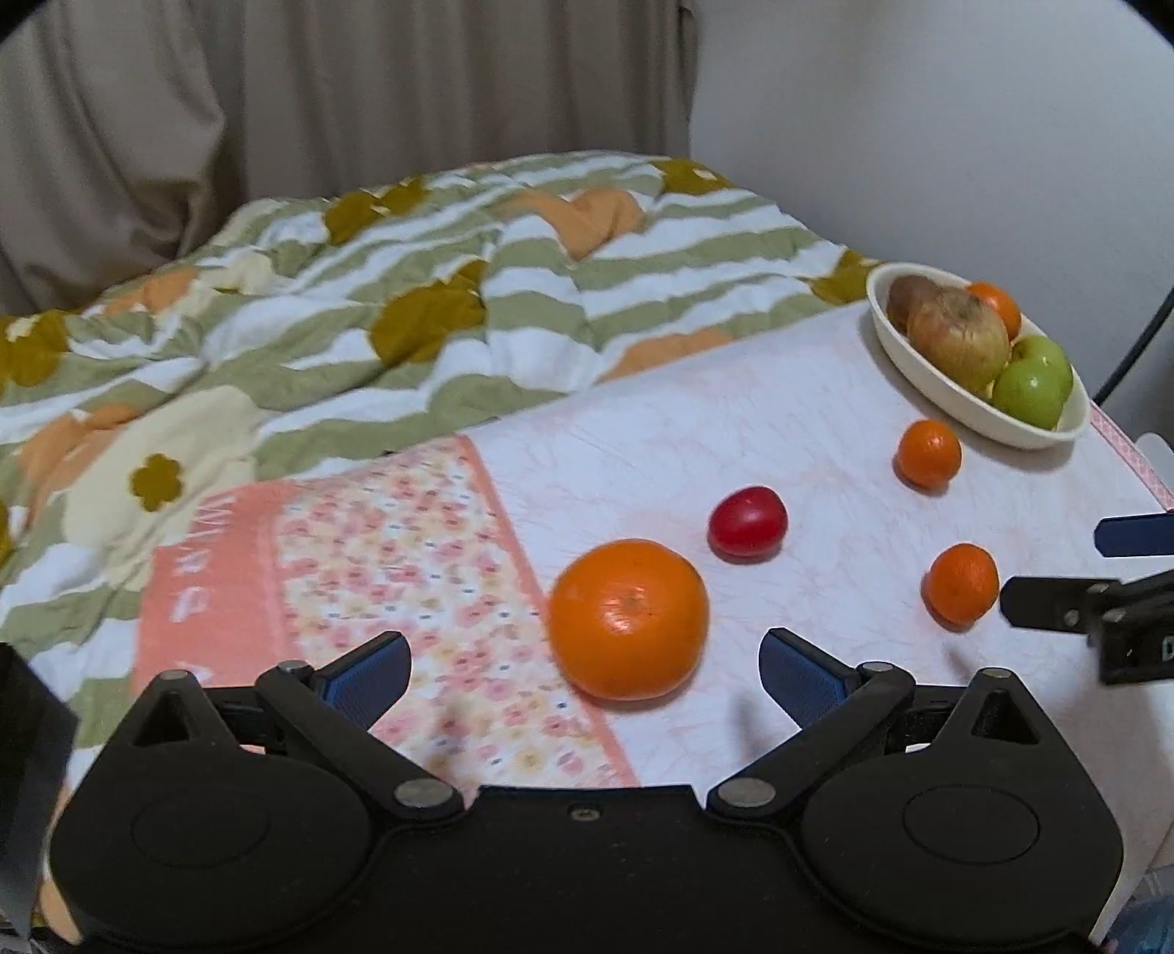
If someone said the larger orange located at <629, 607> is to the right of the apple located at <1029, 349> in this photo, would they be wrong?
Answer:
yes
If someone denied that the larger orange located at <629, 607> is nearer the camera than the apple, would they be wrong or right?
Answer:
wrong
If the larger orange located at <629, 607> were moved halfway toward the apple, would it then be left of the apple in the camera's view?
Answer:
yes
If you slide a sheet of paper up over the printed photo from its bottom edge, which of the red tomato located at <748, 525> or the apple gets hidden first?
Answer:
the red tomato
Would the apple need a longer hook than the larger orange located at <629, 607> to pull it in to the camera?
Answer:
yes
